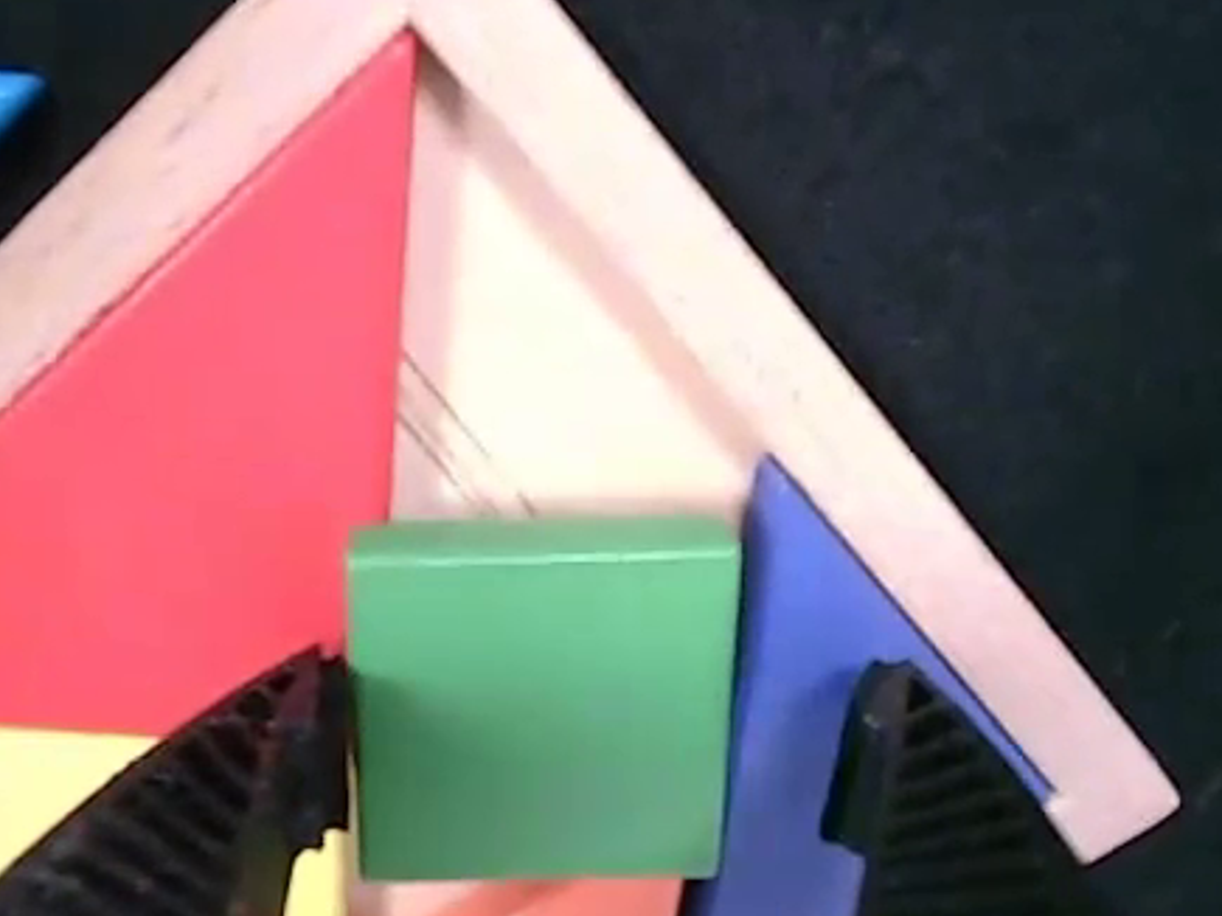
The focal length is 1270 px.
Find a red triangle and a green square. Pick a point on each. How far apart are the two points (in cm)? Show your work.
Red triangle: pixel (133, 543), depth ≈ 12.6 cm
Green square: pixel (546, 661), depth ≈ 12.4 cm
Offset in the image plane ≈ 4.2 cm
Depth offset = 12.6 - 12.4 = 0.2 cm
Total distance = sqrt(offset in the image plane^2 + depth offset^2) = sqrt(4.2^2 + 0.2^2) = 4.2 cm
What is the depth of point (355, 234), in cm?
11.5
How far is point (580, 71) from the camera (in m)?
0.112
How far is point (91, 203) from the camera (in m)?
0.115
